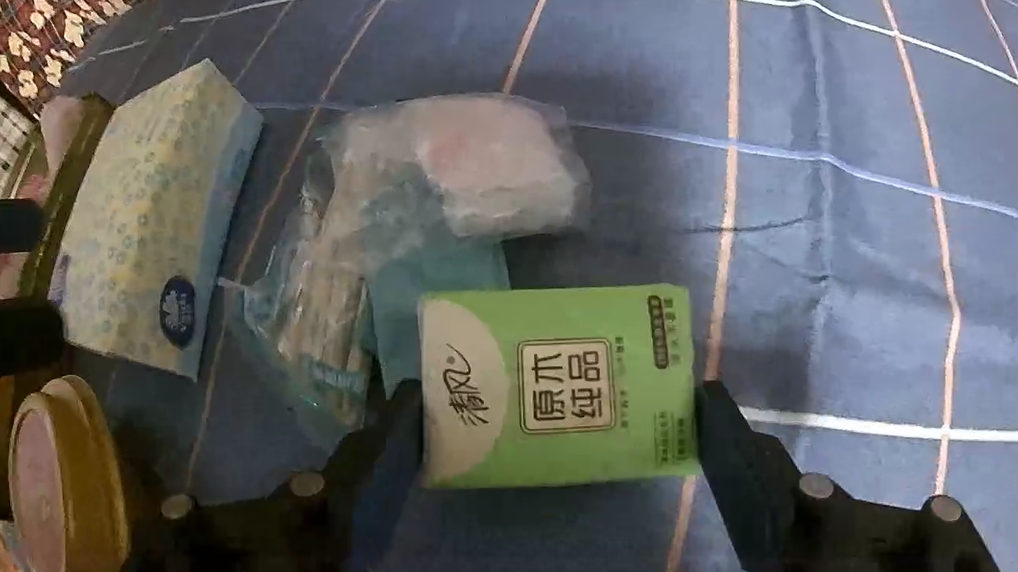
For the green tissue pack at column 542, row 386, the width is 6.4 cm.
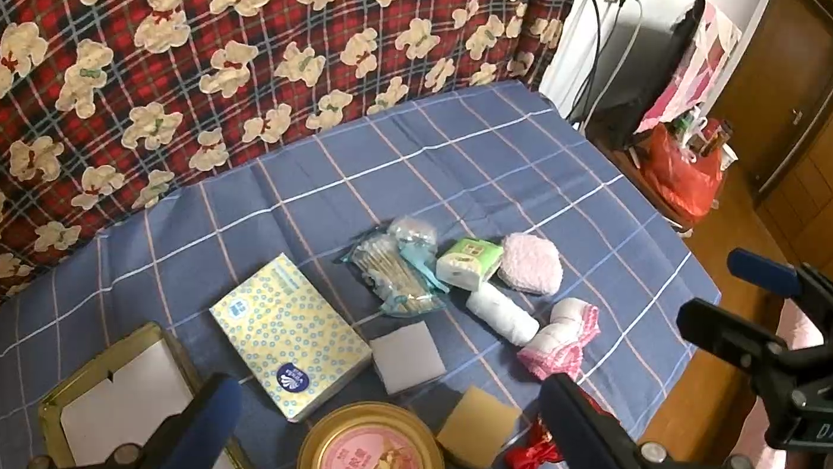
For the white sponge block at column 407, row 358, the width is 6.0 cm.
